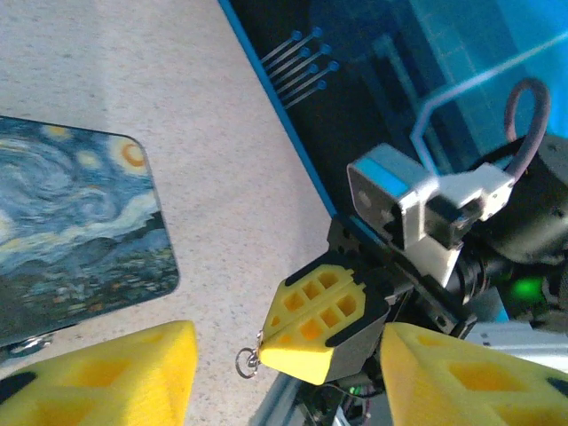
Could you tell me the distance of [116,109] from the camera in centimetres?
37.0

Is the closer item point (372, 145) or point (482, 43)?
point (482, 43)

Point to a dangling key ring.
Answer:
(246,362)

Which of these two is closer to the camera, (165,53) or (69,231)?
(69,231)

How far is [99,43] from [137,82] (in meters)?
0.054

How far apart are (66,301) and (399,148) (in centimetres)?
62.8

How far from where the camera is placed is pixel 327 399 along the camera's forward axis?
45.4 cm

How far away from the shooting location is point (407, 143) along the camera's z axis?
673 mm

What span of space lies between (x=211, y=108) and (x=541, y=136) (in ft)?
1.412

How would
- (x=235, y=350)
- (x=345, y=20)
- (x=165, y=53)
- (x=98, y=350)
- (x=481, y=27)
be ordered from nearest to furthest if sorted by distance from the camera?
(x=98, y=350) < (x=235, y=350) < (x=165, y=53) < (x=481, y=27) < (x=345, y=20)

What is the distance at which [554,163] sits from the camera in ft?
0.627

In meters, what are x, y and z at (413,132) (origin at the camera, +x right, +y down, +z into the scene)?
(0.249, -0.154, 0.663)

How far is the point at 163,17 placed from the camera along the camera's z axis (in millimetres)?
503

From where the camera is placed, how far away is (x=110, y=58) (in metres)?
0.389

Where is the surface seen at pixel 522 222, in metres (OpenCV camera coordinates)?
(0.139, 0.006, 0.199)

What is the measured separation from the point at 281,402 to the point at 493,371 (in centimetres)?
39.0

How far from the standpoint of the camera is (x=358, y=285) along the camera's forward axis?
191 mm

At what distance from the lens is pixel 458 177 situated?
0.530 feet
